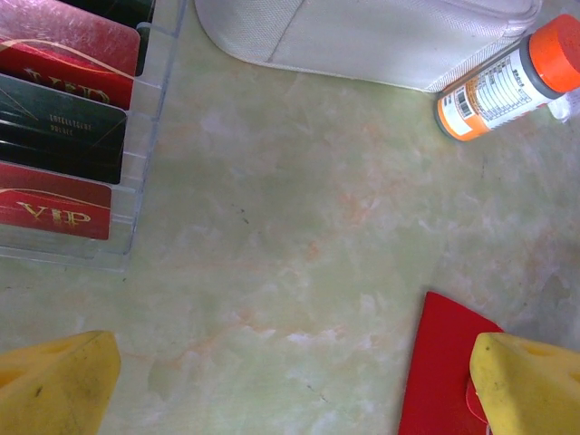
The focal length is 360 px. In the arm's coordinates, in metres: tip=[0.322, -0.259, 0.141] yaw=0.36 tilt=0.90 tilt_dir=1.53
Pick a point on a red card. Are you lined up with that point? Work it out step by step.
Red card: pixel (57, 45)
Going straight down, the gripper lands at: (197, 326)
Gap right in the picture ≈ -0.076 m
Gap up in the picture ≈ 0.096 m
Picture right, in the arm's axes = (cos(yaw), sin(yaw)) = (cos(0.36), sin(0.36)) = (0.936, 0.352)
Picture up, in the arm's axes = (-sin(yaw), cos(yaw)) = (-0.352, 0.936)
Move = gap right · picture right + gap up · picture up = -0.076 · (0.936, 0.352) + 0.096 · (-0.352, 0.936) = (-0.105, 0.063) m
Target = tip + move = (0.322, -0.259) + (-0.105, 0.063) = (0.217, -0.196) m
Length of the move = √((-0.105)² + 0.063²) = 0.122 m
Lined up (within 0.02 m)? 0.122 ≥ 0.02, so no
